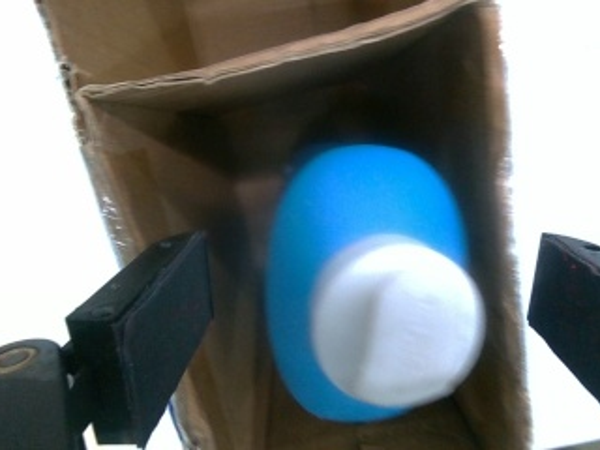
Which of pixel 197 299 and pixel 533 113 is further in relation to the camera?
pixel 533 113

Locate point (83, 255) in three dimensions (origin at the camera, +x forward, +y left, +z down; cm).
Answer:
(29.0, 14.8, 2.1)

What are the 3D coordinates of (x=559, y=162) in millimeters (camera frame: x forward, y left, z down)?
(265, -178, -43)

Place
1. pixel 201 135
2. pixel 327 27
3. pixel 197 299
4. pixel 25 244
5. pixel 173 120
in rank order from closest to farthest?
pixel 197 299, pixel 173 120, pixel 201 135, pixel 327 27, pixel 25 244

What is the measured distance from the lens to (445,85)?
4.88 inches

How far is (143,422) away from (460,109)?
109 millimetres

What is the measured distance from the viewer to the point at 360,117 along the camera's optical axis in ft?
0.835

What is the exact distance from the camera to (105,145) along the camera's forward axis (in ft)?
0.348

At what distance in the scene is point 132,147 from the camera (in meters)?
0.120

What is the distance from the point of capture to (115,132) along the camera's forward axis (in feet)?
0.367

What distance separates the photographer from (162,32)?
0.186 meters

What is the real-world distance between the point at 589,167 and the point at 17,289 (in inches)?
16.11

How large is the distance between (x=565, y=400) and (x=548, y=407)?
0.048ft

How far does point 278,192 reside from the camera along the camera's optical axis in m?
0.266

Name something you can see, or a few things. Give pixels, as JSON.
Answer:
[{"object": "blue bottle", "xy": [355, 233]}]

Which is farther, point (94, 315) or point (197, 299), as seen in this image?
point (197, 299)

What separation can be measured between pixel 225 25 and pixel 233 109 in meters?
0.052

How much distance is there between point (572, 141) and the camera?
0.861 ft
